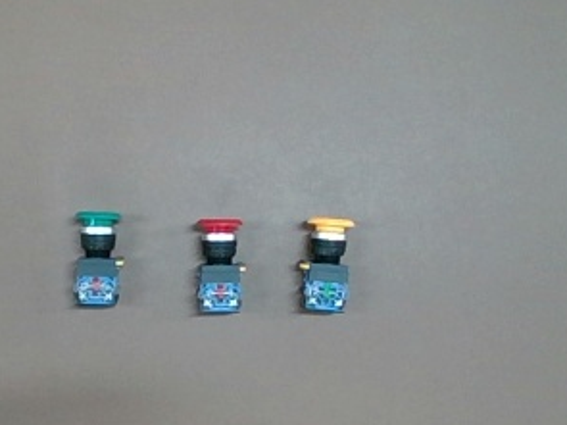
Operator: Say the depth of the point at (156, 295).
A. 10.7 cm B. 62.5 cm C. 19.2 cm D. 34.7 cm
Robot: B.
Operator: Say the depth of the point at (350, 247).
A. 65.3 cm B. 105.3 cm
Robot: A.
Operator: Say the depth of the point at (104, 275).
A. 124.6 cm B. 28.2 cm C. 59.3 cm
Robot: C.
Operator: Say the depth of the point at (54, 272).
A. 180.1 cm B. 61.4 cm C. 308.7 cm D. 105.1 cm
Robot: B.
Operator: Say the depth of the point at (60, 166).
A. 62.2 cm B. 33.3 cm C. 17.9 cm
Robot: A.
